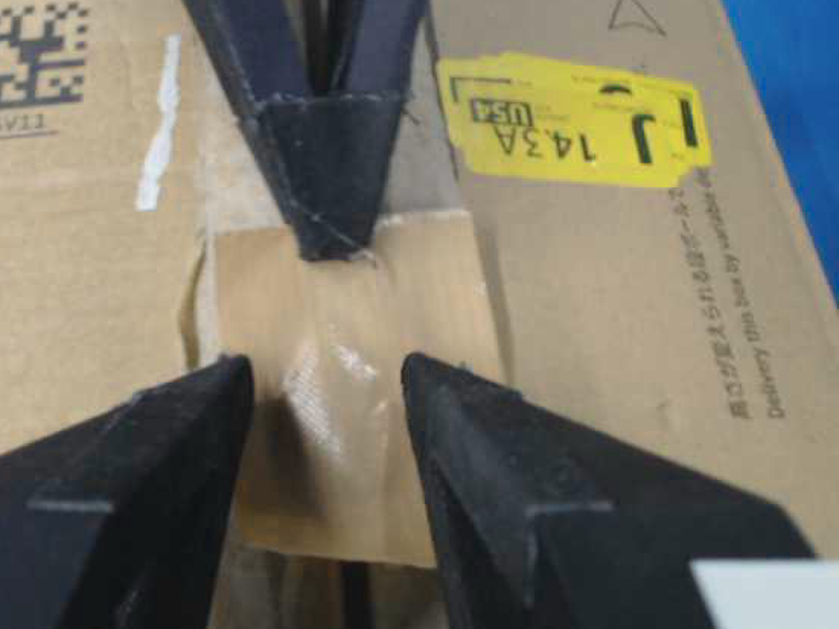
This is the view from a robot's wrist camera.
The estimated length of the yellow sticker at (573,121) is 5.7 cm.
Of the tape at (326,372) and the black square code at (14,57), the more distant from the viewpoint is the black square code.
